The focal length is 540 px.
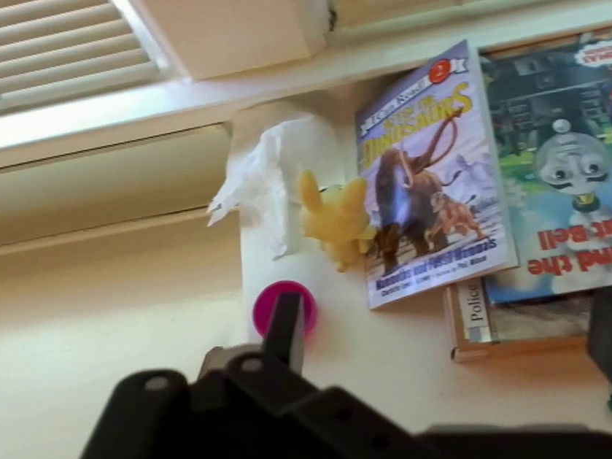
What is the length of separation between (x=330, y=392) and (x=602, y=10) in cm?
52.9

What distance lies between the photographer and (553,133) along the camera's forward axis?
1.522 feet

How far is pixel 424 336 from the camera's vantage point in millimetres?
485

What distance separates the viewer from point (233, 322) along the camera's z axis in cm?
76.3

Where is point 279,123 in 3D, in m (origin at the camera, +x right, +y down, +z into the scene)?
(-0.026, -0.109, 0.561)

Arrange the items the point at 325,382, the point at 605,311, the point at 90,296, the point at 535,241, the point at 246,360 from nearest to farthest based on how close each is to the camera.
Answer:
the point at 246,360 < the point at 605,311 < the point at 535,241 < the point at 325,382 < the point at 90,296

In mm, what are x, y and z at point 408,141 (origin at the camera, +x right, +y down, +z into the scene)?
(97, -83, 501)

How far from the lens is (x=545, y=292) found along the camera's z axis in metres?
0.42

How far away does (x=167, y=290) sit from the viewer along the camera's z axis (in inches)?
32.04

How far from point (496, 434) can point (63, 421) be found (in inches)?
31.69

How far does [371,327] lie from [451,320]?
0.09 meters

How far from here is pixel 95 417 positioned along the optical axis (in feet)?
2.49

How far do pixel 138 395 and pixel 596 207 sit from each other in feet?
1.41

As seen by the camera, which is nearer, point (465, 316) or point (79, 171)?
point (465, 316)

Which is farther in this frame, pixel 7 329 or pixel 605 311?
pixel 7 329

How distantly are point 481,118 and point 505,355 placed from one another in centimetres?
20.5

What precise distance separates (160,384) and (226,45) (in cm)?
47.2

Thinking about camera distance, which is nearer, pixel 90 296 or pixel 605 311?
pixel 605 311

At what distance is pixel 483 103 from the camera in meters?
0.45

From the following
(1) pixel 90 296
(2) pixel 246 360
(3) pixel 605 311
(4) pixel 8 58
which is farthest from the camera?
(1) pixel 90 296

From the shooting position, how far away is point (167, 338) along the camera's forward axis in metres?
0.78

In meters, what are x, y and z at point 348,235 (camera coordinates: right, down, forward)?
(0.037, 0.005, 0.466)

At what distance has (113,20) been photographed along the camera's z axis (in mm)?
524
